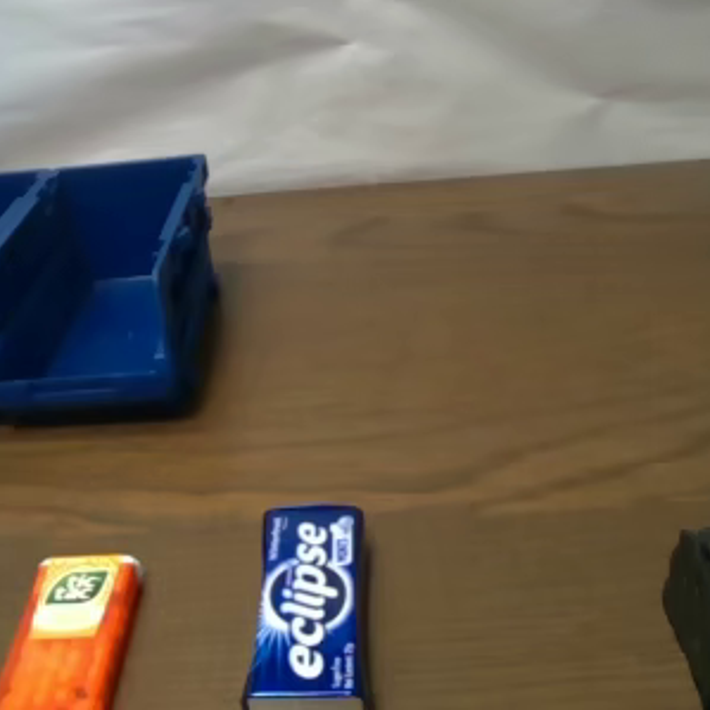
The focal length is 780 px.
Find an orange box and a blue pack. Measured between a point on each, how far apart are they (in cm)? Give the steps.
Orange box: pixel (67, 651), depth ≈ 26.5 cm
Blue pack: pixel (309, 635), depth ≈ 25.4 cm
Difference in the image plane ≈ 8.4 cm
Depth difference = 26.5 - 25.4 = 1.1 cm
Distance = sqrt(difference in the image plane^2 + depth difference^2) = sqrt(8.4^2 + 1.1^2) = 8.5 cm
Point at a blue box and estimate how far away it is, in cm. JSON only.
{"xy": [24, 333], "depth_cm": 41.7}
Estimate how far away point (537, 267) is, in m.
0.491
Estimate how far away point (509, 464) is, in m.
0.345
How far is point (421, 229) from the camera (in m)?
0.552
